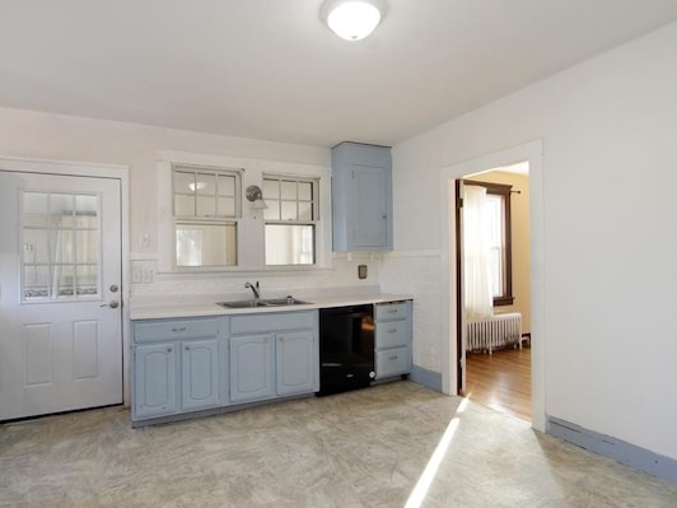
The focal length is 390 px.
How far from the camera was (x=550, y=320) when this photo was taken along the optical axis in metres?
2.89

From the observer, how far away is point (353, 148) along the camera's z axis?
420 centimetres

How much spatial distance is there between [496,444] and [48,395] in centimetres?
349

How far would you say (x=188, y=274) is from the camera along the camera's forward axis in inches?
143

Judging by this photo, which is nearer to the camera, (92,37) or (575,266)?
(92,37)

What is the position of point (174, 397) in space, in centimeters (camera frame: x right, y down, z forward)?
(-129, 113, 299)

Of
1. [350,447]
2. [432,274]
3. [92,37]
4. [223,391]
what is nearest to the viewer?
[92,37]

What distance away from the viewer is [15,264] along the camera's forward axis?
3019 mm

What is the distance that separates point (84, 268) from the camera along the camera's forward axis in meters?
3.25

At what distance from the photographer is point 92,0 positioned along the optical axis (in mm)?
1823

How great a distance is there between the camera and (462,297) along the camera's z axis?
380cm

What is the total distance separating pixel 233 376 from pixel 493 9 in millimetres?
3048

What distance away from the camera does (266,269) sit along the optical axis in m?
3.98

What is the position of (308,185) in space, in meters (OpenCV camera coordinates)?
(-0.34, -0.77, 4.37)

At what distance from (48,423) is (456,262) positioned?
3.72m

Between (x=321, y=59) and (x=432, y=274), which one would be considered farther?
(x=432, y=274)

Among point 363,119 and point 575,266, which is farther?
point 363,119

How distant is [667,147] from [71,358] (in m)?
4.42

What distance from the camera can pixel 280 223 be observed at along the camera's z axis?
4.17 meters

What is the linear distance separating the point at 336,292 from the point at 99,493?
2799 millimetres

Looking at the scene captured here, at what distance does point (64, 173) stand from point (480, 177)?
16.4 feet

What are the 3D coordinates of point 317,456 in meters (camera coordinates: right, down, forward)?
(-0.14, 1.32, 2.52)

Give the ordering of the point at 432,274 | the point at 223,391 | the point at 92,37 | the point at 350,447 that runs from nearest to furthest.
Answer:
the point at 92,37
the point at 350,447
the point at 223,391
the point at 432,274
